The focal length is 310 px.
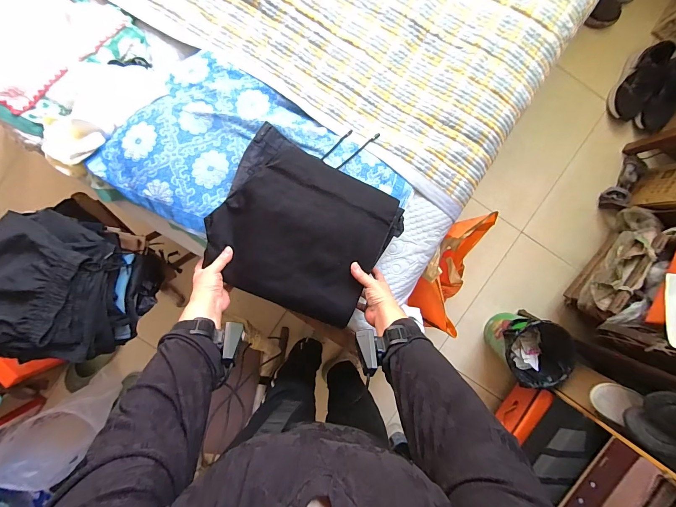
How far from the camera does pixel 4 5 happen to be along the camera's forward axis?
26.09 inches

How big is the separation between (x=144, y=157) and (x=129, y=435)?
524 millimetres

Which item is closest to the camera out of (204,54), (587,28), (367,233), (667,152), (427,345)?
(427,345)

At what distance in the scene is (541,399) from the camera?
1.043 m

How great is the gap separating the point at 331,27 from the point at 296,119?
0.240 m

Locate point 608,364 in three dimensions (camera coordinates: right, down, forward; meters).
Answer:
(0.906, 0.370, 1.034)

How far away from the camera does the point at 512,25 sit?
0.715 meters

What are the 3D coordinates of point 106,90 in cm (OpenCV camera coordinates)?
(-49.3, -34.6, 65.8)

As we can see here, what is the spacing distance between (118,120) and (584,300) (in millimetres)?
1477

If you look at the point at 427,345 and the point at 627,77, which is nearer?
the point at 427,345

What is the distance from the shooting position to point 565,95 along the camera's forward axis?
1156mm

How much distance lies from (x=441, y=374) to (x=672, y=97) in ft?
4.983

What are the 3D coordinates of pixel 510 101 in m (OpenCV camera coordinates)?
(0.411, -0.362, 0.735)

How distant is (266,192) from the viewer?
600 mm

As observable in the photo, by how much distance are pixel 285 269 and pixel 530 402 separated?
1.029 meters

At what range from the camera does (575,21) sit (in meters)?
0.739

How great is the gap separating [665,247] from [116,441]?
1.461 m

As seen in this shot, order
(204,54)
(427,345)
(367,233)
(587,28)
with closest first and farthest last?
(427,345) < (367,233) < (204,54) < (587,28)

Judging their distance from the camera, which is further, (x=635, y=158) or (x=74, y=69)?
(x=635, y=158)

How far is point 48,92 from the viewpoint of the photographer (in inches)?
25.03

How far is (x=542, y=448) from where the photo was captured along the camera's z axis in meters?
0.914

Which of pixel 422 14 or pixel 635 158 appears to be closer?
pixel 422 14

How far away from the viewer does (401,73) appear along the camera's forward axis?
74.2cm
